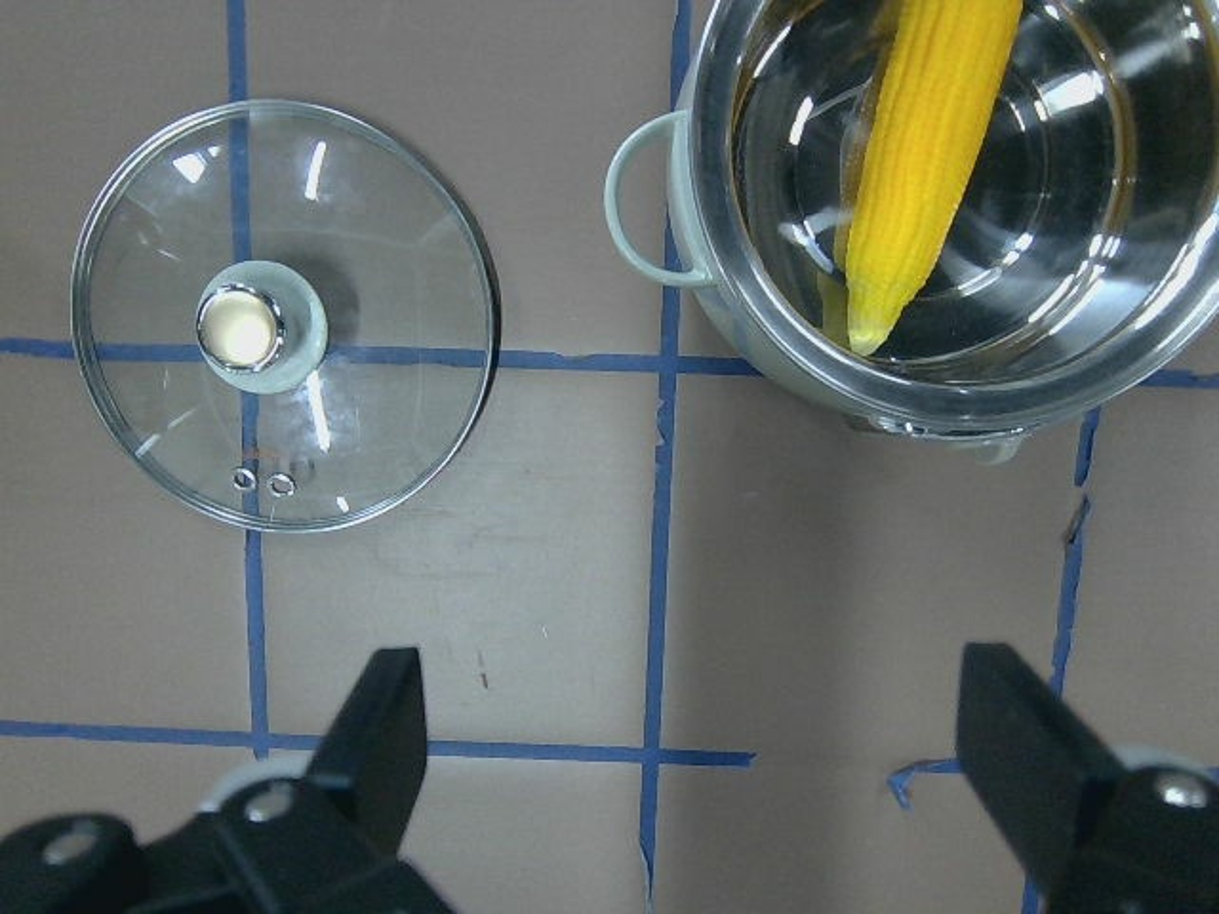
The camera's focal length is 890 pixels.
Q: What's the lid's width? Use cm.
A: 23.8
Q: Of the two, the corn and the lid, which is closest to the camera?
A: corn
